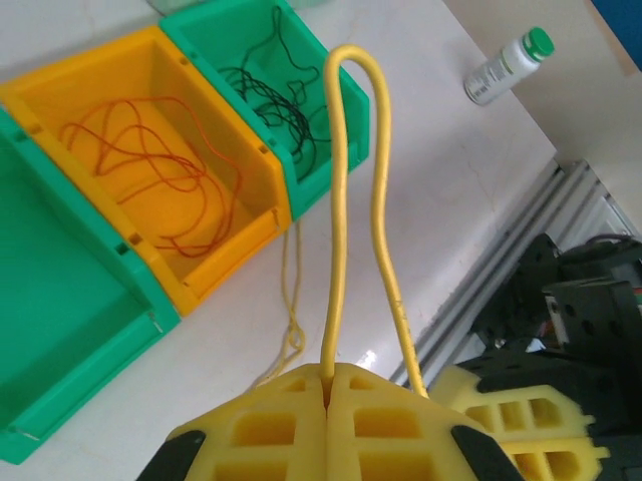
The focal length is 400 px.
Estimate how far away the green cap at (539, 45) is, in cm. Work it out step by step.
Physical span ~ 3.7 cm
Edges: (529, 32), (547, 56)
Span in the image = sqrt((547 - 529)**2 + (56 - 32)**2) = 30 px
Depth = focal length * physical span / span in the image = 400 * 3.7 / 30 = 49.3 cm
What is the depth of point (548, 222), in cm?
55.9
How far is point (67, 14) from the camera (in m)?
0.344
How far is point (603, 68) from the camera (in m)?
0.570
